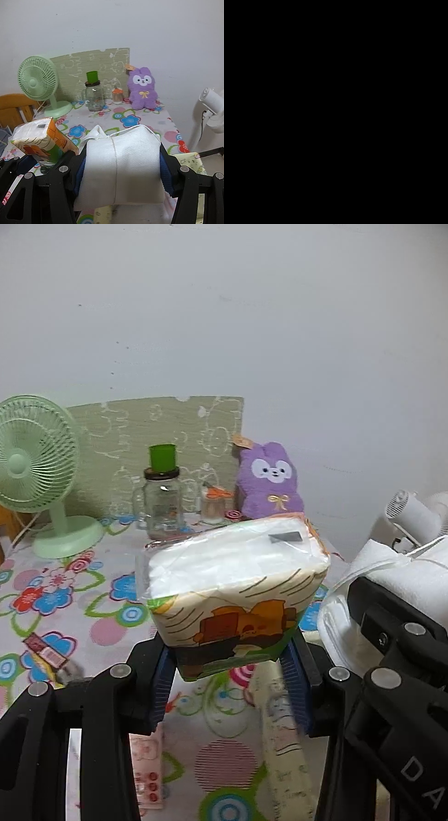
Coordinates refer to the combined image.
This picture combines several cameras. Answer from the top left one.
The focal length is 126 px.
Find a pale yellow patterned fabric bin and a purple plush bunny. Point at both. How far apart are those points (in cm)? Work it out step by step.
Pale yellow patterned fabric bin: at (190, 160), depth ≈ 23.0 cm
Purple plush bunny: at (142, 90), depth ≈ 56.9 cm
Difference across the image ≈ 21.3 cm
Depth difference = 56.9 - 23.0 = 33.9 cm
Total distance = √(difference across the image² + depth difference²) = √(21.3² + 33.9²) = 40.0 cm
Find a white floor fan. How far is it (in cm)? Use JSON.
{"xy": [220, 107], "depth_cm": 54.6}
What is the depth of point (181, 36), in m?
0.54
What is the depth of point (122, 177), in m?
0.08
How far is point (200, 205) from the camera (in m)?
0.15
